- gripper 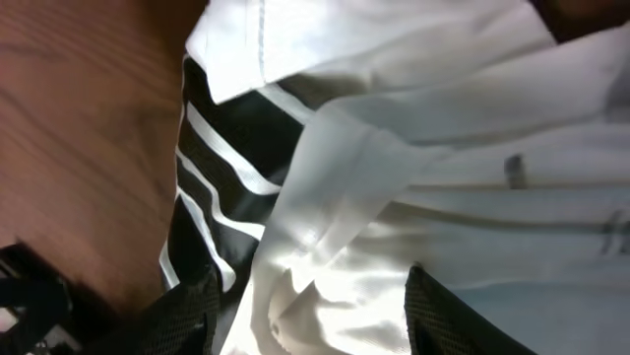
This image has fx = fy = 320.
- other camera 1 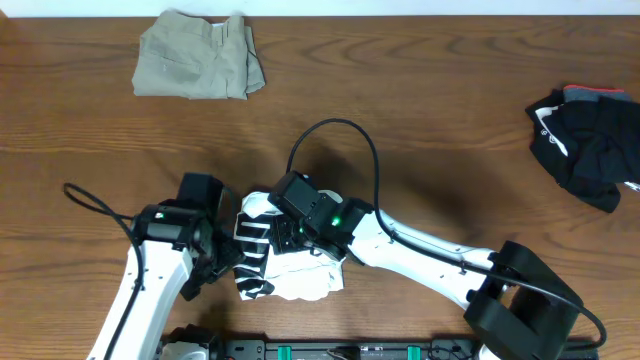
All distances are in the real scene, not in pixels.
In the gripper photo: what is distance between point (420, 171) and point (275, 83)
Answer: Roughly 2.3 in in a straight line.
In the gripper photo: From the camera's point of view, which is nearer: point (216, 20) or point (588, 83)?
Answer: I'd say point (588, 83).
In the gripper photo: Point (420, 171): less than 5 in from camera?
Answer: Yes.
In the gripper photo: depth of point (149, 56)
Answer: That's 7.8 in.
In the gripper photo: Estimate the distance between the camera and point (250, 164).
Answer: Maybe 4.6 in.
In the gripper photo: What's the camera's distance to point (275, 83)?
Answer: Close to 4.5 in.
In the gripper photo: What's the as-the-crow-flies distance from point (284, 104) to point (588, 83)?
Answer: That's roughly 3.3 in.
